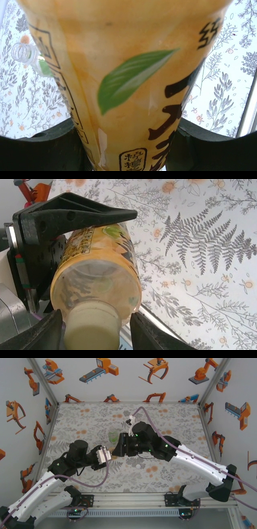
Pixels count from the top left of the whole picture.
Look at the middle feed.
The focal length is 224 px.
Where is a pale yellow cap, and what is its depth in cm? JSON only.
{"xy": [91, 336], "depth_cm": 12.5}
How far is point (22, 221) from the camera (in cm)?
16.6
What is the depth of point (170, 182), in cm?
39.2
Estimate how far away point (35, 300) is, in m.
0.20
